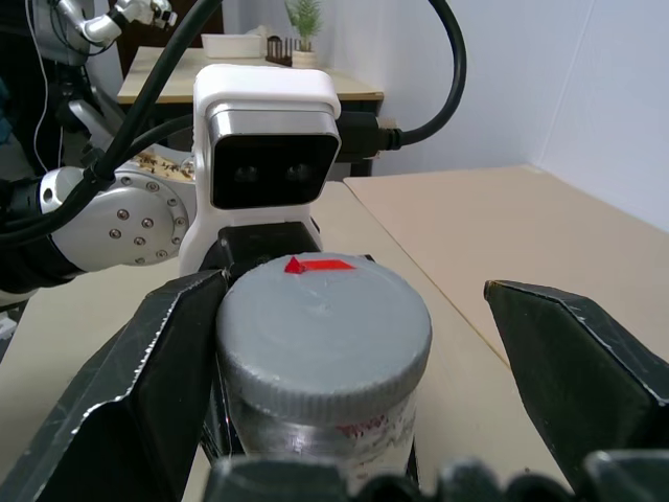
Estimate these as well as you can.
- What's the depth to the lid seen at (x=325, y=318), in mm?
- 87 mm from the camera.
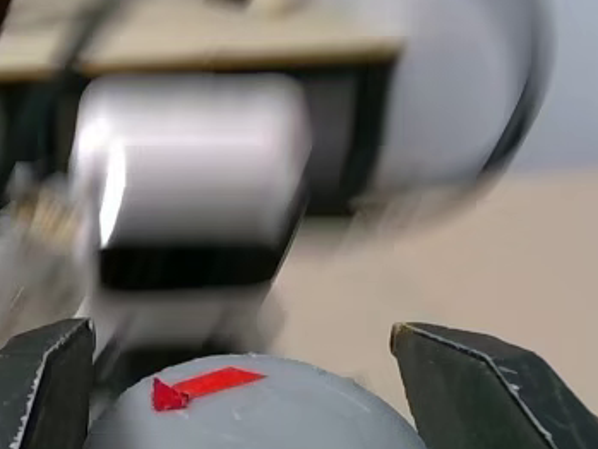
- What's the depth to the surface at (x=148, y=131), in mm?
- 131 mm from the camera.
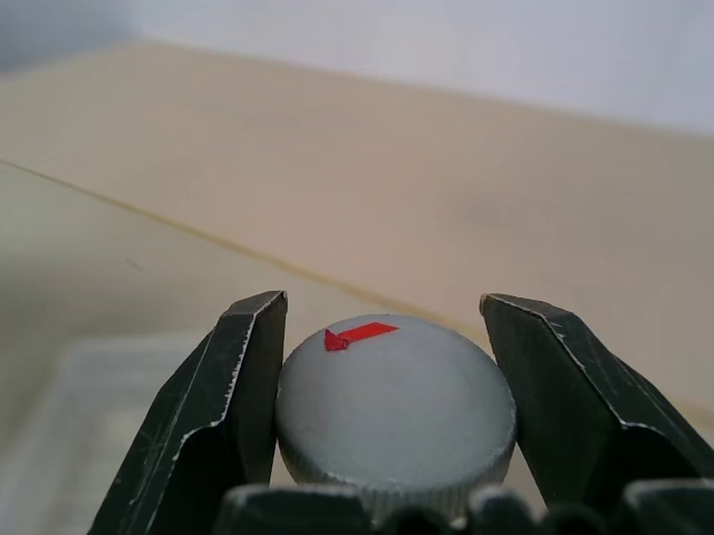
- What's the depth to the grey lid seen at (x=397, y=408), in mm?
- 76 mm from the camera.
